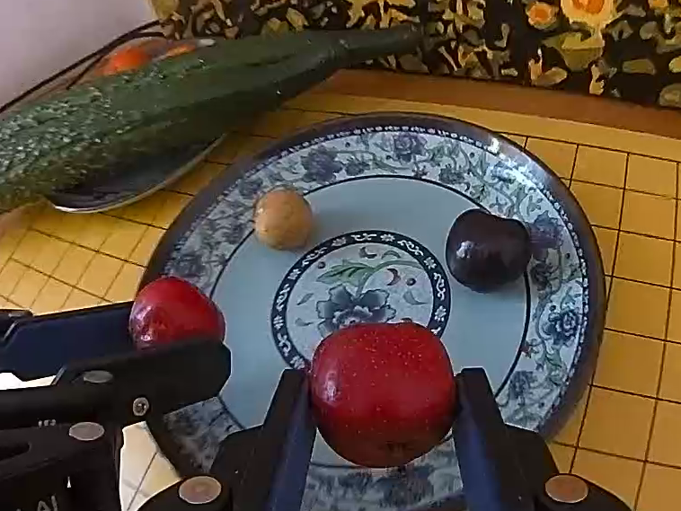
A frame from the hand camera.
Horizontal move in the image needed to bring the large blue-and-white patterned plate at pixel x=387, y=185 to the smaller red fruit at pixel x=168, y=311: left.
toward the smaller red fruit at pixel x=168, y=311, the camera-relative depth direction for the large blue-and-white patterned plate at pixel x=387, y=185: closer
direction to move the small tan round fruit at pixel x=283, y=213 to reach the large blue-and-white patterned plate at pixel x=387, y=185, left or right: right
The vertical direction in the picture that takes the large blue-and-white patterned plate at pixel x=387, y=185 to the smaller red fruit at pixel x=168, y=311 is down.
